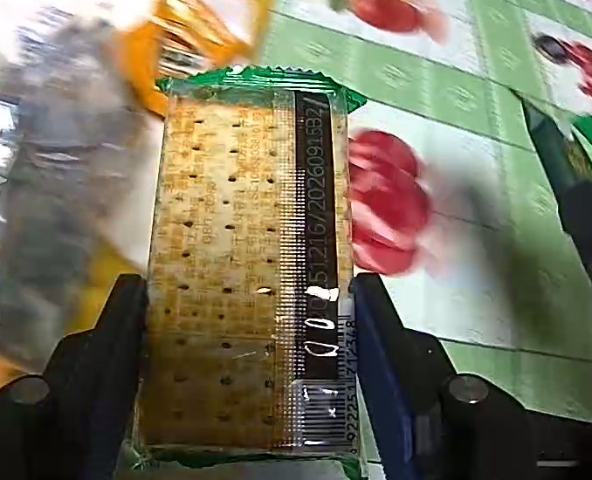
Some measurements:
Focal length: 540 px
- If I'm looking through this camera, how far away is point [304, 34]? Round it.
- Its depth is about 32 centimeters.
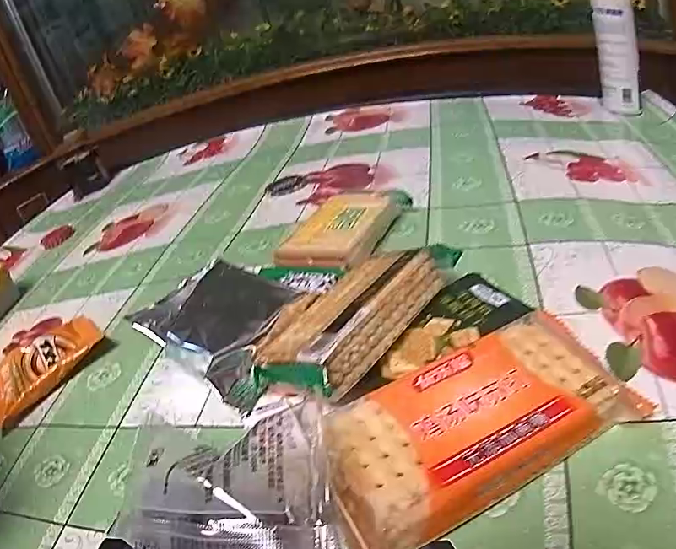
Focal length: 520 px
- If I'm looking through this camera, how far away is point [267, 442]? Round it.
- Its depth is about 15 centimeters.
